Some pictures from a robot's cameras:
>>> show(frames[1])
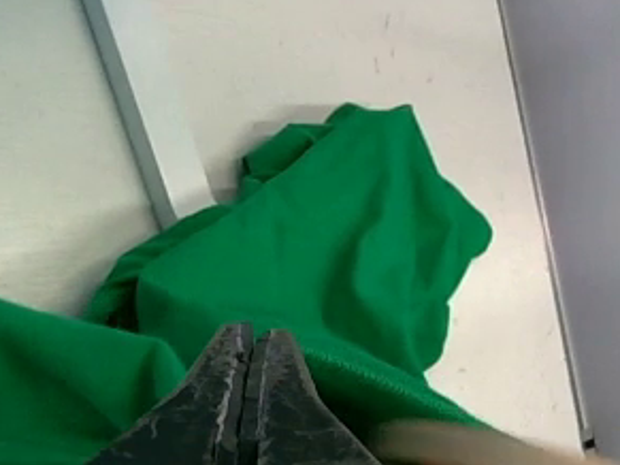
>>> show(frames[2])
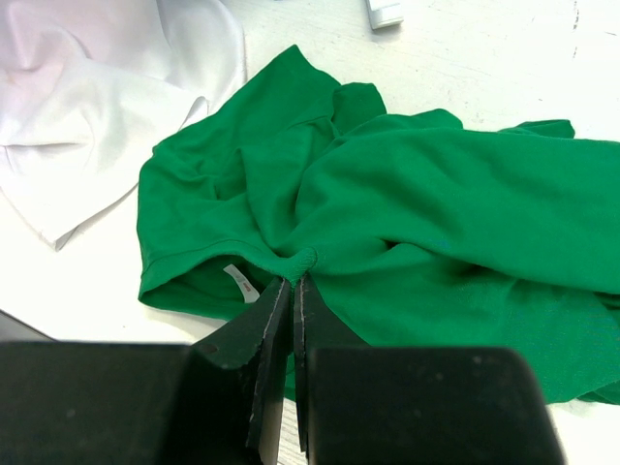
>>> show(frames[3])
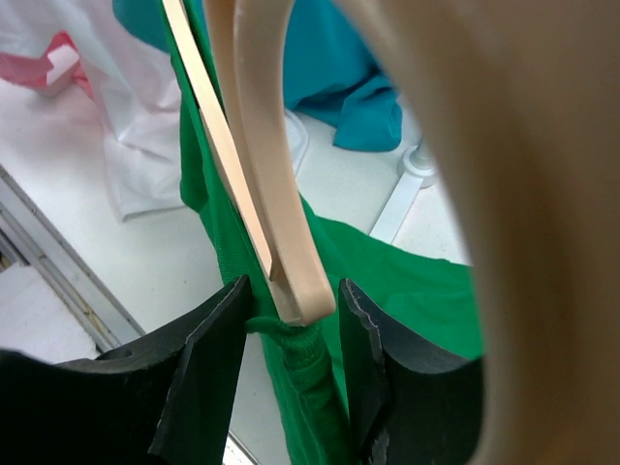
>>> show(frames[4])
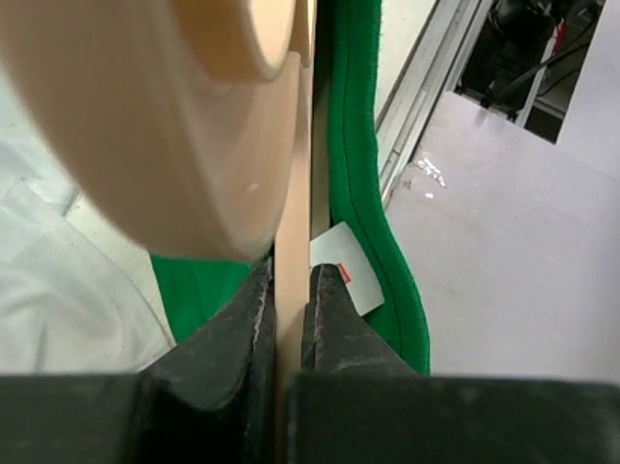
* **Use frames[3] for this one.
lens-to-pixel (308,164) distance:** 55.2 cm
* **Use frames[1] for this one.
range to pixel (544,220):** 78.2 cm
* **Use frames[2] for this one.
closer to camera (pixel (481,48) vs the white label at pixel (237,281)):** the white label at pixel (237,281)
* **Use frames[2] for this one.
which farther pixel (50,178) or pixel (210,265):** pixel (50,178)
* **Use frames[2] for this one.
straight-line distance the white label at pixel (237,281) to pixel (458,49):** 30.8 cm
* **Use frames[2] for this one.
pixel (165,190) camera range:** 33.4 cm
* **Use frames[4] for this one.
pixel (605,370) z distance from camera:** 53.3 cm
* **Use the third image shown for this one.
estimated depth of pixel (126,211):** 47.9 cm
